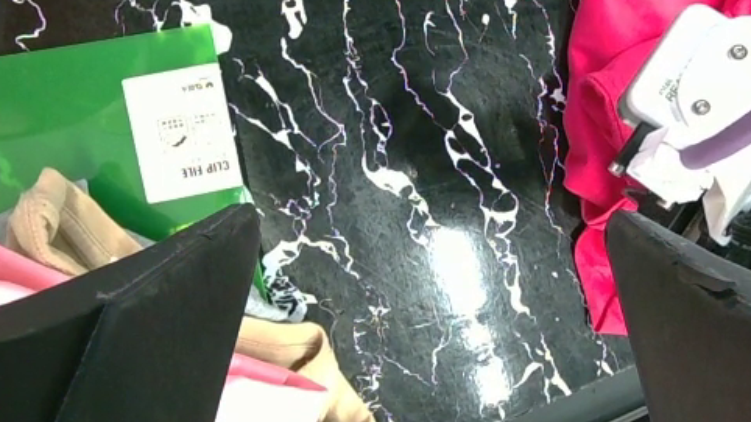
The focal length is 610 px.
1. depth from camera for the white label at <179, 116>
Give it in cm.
33.7 centimetres.
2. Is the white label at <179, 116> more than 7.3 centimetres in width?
No
